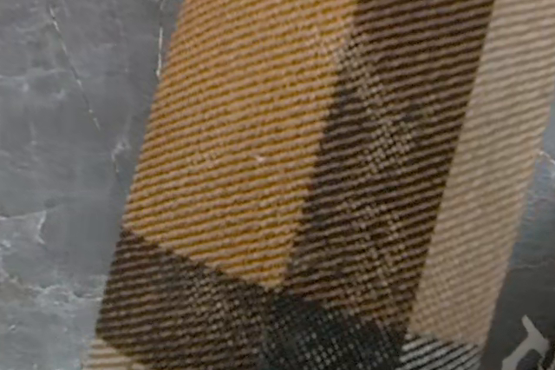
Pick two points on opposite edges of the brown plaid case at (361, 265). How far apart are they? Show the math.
True size ≈ 5.7 cm
Opposite edges: (126, 206), (496, 300)
Apparent size = √((496 - 126)² + (300 - 206)²) = 382 px
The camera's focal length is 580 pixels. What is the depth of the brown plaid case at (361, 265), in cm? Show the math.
Depth = focal length × true size / apparent size = 580 × 5.7 / 382 = 8.7 cm
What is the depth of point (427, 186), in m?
0.080
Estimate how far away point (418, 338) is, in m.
0.082
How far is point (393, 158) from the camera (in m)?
0.079
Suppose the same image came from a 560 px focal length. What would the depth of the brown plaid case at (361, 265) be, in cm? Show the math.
Depth = focal length × true size / apparent size = 560 × 5.7 / 382 = 8.4 cm
